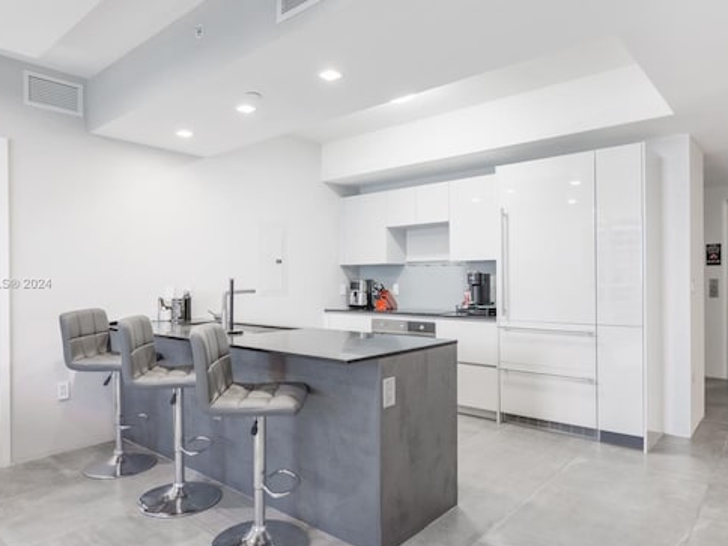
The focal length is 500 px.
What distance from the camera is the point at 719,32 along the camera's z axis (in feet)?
7.85

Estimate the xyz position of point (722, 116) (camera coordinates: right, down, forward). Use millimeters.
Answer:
(2455, -1070, 3597)

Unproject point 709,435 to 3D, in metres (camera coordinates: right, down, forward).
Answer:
(2.72, 1.29, 4.08)

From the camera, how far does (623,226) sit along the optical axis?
3.77 meters

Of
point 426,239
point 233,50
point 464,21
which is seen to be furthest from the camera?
point 426,239

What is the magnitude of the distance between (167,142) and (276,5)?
1.98 metres

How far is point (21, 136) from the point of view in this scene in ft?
11.2

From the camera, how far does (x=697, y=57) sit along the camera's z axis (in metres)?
2.68

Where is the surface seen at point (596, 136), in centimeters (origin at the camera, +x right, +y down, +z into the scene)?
(181, -107, 406)

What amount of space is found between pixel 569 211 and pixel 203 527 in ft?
11.0

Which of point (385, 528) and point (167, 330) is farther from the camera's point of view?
point (167, 330)

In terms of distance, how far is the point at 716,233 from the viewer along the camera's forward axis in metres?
6.30

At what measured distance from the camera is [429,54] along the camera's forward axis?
8.23 feet

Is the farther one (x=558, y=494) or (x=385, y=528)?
(x=558, y=494)

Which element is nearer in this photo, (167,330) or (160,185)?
(167,330)

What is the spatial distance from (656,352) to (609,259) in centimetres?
85

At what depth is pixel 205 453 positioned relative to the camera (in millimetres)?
3169

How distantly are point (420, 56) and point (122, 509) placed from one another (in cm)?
287

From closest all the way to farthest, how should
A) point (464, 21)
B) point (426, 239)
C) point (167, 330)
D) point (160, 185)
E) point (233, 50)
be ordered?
point (464, 21) → point (233, 50) → point (167, 330) → point (160, 185) → point (426, 239)

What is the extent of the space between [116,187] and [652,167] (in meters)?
4.15

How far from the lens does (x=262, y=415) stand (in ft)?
7.02

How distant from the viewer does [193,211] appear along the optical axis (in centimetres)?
444

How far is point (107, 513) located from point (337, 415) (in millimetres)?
1419
